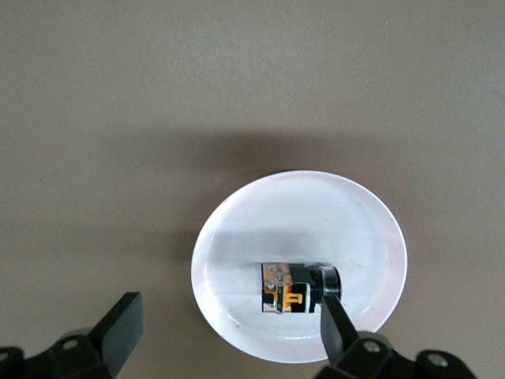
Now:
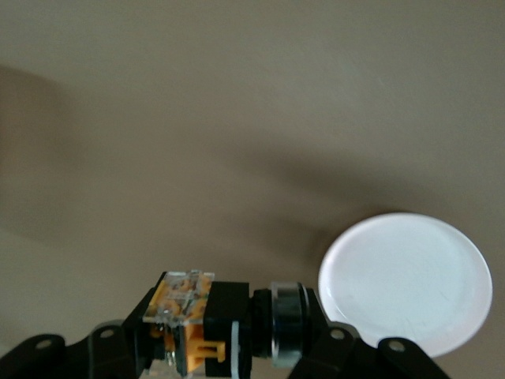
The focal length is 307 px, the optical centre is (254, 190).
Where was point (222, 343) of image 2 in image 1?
moved
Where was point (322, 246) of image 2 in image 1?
[190, 249]
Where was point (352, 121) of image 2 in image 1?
[169, 65]
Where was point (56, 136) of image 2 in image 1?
out of view
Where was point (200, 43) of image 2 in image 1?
out of view
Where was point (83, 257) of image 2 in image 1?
out of view
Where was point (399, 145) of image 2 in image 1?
[243, 83]
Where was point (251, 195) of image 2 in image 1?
[69, 207]
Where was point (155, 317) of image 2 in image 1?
on the gripper
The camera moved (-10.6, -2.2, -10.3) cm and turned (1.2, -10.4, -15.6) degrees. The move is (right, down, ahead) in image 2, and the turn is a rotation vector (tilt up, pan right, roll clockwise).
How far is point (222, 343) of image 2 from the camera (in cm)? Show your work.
Same point in image 1: it moved, so can't triangulate
Depth by eye ≈ 11.6 cm
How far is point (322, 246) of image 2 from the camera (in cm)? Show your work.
Same point in image 1: (190, 249)
Lens distortion: small
With the camera's turn undone = (190, 249) rotated by (-1.2, 10.4, 15.6) degrees = (232, 243)
Shift in x = 232 − 322 = -90 px
Pixels from centre = 232 − 254 = -22 px
Depth = (focal length × move right − pixels from centre × move ahead) / shift = (307 × (-10.6) − (-22) × (-10.3)) / (-90) = (-3254.2 − 226.6) / (-90) = -3480.8 / (-90) = 38.7 cm
